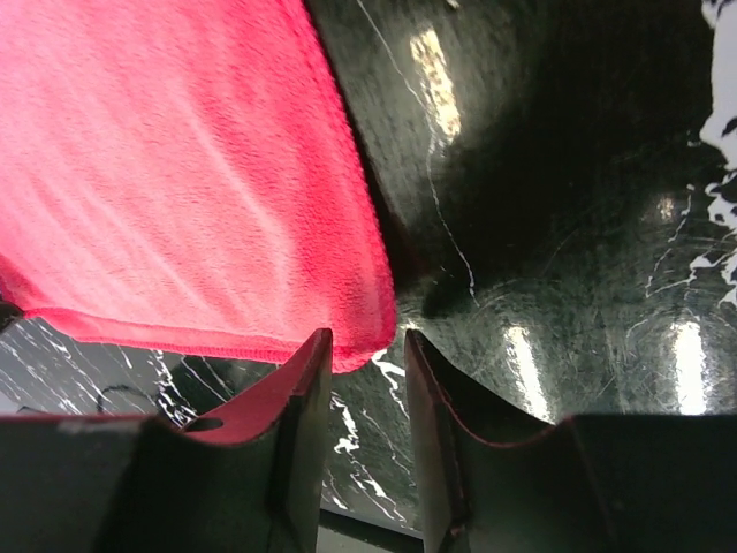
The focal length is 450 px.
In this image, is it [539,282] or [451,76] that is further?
[539,282]

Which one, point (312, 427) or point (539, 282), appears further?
point (539, 282)

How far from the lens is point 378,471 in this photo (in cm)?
24.0

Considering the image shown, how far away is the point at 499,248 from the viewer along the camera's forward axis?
0.12 m

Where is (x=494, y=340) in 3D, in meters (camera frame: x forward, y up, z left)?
(0.144, -0.019, -0.039)

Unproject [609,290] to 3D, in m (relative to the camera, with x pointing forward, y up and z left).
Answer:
(0.115, -0.002, -0.061)

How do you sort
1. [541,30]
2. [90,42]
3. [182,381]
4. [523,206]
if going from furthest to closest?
[182,381], [90,42], [523,206], [541,30]

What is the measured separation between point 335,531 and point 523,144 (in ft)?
1.05

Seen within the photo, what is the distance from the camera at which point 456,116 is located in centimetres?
10.6

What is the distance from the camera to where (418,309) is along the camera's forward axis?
151 millimetres

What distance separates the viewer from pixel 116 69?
13.7 centimetres

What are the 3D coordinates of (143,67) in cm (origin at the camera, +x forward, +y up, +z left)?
(13.2, 6.3, 6.8)

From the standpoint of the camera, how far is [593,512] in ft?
0.10

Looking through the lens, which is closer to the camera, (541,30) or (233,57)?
(541,30)

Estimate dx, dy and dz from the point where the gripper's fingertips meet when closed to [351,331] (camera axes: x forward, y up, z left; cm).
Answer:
(1.3, 0.2, 0.6)

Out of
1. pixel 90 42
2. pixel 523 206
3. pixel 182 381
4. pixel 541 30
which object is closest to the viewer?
pixel 541 30

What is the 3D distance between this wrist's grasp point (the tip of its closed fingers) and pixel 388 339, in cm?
1.1

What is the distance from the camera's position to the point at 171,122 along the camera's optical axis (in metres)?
0.14

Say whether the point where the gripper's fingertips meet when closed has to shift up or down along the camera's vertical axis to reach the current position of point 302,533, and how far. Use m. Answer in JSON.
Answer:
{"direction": "down", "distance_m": 0.028}

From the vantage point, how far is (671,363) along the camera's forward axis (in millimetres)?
119

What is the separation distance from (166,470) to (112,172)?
0.546ft

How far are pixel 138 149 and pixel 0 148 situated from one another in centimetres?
9.3

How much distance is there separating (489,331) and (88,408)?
1.553 ft

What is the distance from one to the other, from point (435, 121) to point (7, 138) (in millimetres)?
190

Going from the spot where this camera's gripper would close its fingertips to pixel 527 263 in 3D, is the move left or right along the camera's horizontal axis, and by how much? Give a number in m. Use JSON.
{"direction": "right", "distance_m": 0.043}

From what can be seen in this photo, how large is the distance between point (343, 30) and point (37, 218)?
7.87 inches

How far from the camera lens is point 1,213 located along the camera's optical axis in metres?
0.24
